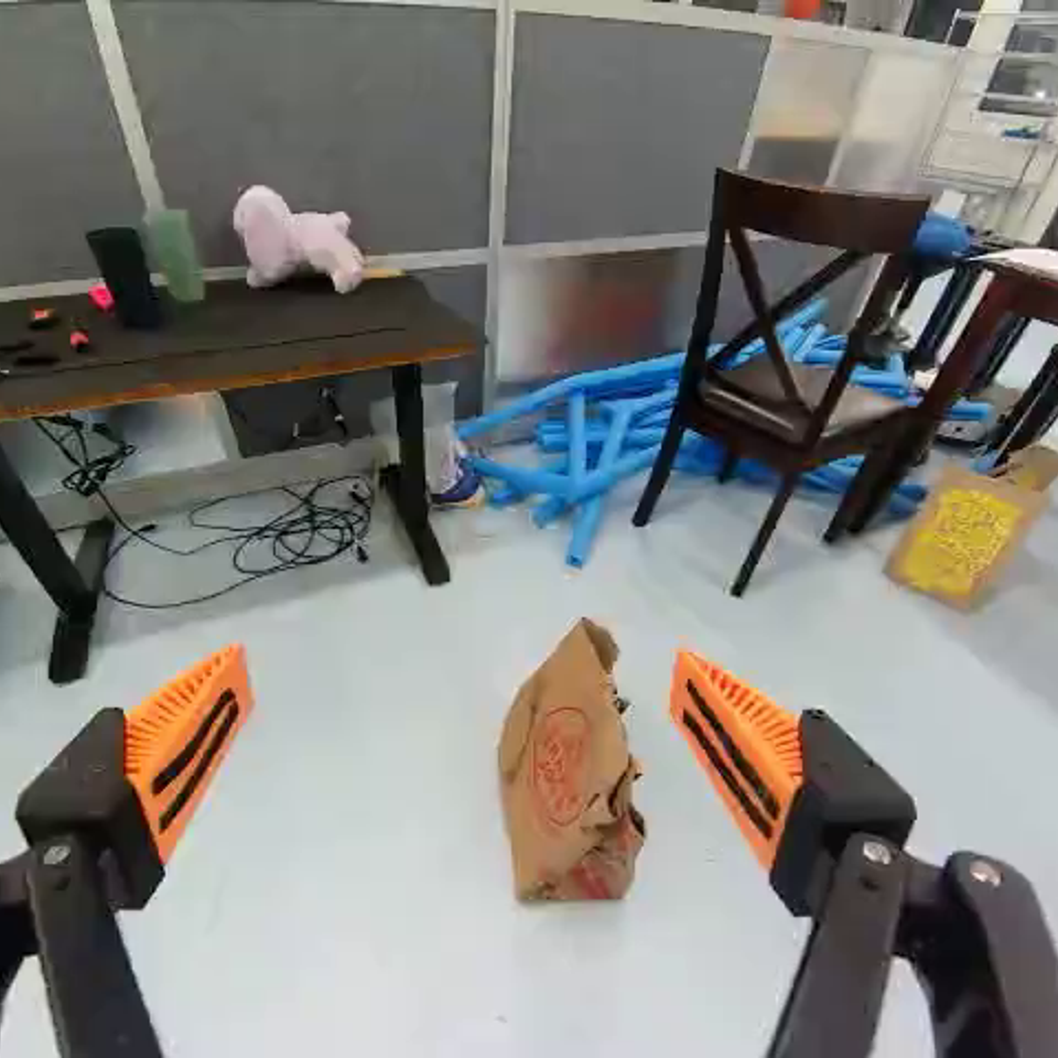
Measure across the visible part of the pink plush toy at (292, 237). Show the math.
Actual span ~ 26.3 cm
Endpoints: (240, 235), (354, 241)
Span in pixels = sqrt((354 - 240)**2 + (241 - 235)**2) = 114 px
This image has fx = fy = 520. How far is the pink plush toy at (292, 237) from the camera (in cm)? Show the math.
Distance = focal length * actual span / span in pixels = 520 * 26.3 / 114 = 120.0 cm
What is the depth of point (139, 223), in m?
1.242
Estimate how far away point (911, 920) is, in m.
0.101
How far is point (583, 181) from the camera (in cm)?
151.4
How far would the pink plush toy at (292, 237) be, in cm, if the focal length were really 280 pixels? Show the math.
Distance = focal length * actual span / span in pixels = 280 * 26.3 / 114 = 64.6 cm
